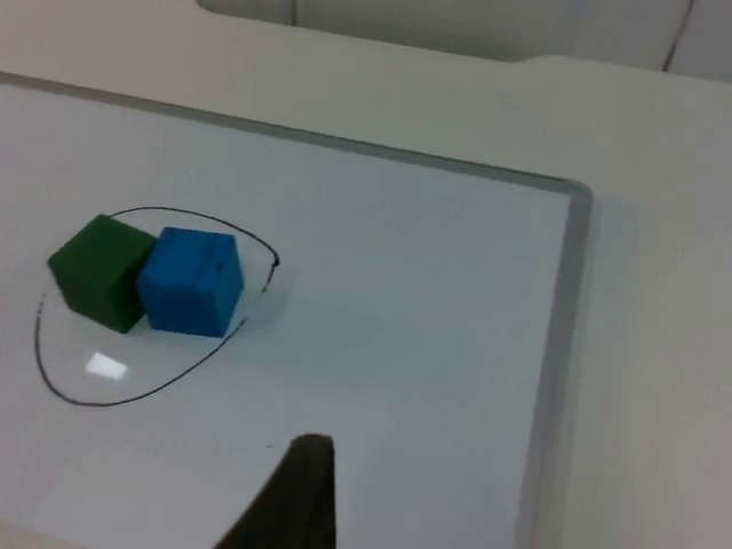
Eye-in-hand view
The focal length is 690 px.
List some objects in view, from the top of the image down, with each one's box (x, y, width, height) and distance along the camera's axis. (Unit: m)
- whiteboard: [0, 81, 590, 468], 0.474 m
- green cube: [48, 215, 108, 118], 0.432 m
- blue cube: [136, 228, 108, 109], 0.424 m

